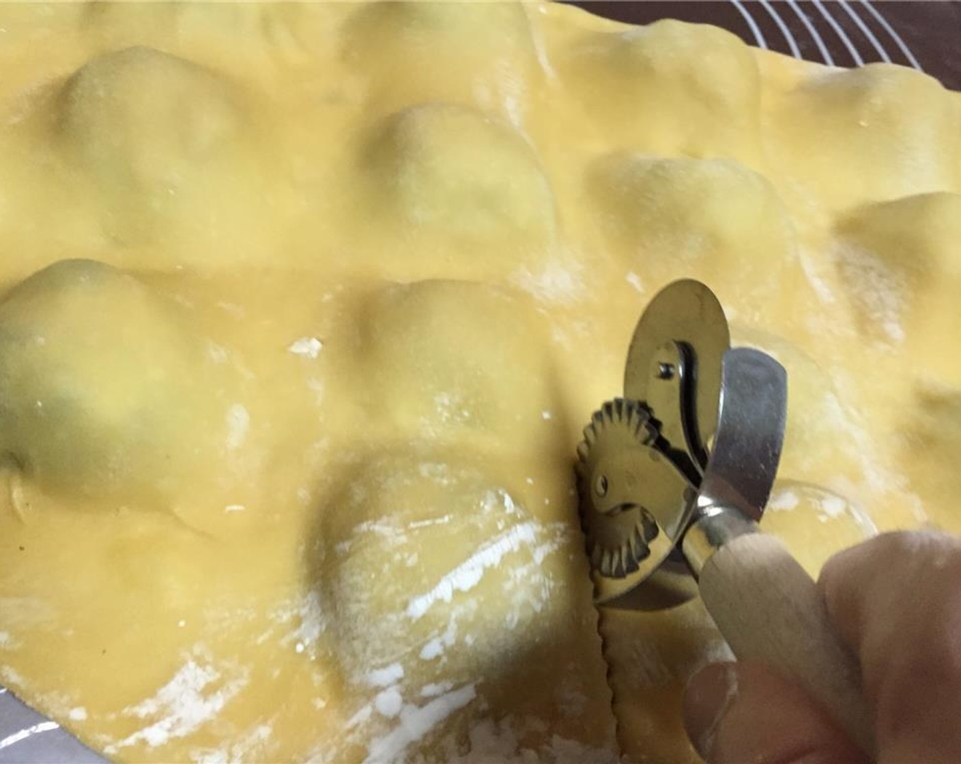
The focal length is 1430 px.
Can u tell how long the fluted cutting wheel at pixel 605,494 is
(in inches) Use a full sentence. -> A ruler laid along the fluted cutting wheel at pixel 605,494 would read about 1.5in.
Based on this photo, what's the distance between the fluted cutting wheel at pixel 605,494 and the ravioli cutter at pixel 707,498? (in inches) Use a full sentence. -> The distance separating the fluted cutting wheel at pixel 605,494 and the ravioli cutter at pixel 707,498 is roughly 1.4in.
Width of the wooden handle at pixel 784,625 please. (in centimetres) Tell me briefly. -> The wooden handle at pixel 784,625 is roughly 1.8cm across.
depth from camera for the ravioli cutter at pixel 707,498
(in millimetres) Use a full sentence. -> Looking through the camera, the ravioli cutter at pixel 707,498 is about 277mm away.
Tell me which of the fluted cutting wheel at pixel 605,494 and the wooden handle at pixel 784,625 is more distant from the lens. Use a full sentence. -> Comparing how far the fluted cutting wheel at pixel 605,494 and the wooden handle at pixel 784,625 are from the camera, the farther is the fluted cutting wheel.
